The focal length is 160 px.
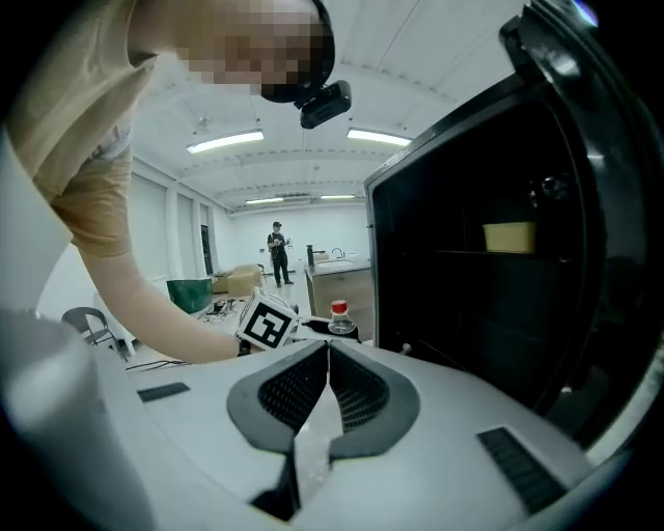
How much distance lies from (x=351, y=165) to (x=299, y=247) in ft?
9.42

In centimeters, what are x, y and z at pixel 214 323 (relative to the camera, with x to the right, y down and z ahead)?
(-170.2, 87.4, 181.4)

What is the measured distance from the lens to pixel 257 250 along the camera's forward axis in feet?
16.04

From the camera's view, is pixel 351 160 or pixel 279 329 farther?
pixel 351 160

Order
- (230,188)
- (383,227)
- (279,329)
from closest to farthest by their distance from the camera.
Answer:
(279,329) < (383,227) < (230,188)

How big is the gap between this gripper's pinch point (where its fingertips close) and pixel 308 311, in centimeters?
217.5

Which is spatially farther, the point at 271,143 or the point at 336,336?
the point at 271,143

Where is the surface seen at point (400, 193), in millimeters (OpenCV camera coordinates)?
(142, -146, 304)

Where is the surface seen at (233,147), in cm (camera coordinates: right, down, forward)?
(-178.4, -202.7, 213.1)

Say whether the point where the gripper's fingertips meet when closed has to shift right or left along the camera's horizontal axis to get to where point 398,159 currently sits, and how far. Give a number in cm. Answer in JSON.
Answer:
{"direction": "right", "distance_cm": 11.2}

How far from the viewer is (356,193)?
4652 mm

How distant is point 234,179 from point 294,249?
104.25 inches

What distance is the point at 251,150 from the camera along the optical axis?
237.8 centimetres

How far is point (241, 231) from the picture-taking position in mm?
4739

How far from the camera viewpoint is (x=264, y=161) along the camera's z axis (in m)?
2.59

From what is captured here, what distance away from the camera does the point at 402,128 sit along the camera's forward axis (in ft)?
6.83

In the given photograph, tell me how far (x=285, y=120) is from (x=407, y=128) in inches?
79.30

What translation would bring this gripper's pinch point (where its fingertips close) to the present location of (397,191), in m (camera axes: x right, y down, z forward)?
(0.142, -0.203, 0.197)

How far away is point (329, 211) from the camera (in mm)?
4923

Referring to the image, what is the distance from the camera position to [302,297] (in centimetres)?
285.6

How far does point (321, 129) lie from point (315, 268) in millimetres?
2410

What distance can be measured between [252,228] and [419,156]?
5464 millimetres

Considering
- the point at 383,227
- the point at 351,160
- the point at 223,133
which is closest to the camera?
the point at 383,227

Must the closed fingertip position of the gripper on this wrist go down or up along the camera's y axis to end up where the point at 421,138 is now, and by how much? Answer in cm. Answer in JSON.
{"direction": "up", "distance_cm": 21.9}

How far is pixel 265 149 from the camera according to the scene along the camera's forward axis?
2.44 meters

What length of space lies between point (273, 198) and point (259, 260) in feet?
6.80

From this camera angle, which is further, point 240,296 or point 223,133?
point 240,296
